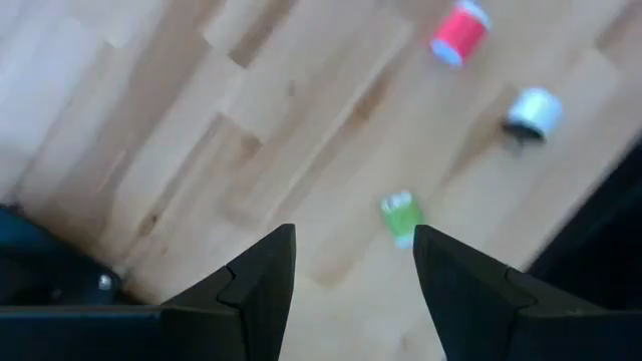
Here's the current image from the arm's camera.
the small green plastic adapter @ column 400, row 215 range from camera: 11.3 inches
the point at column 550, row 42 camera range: 10.9 inches
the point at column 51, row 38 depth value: 9.7 inches
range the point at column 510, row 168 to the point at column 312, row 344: 9.8 inches
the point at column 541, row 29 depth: 10.8 inches
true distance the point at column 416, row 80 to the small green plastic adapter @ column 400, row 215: 4.6 inches
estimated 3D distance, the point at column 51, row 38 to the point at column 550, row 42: 16.0 inches
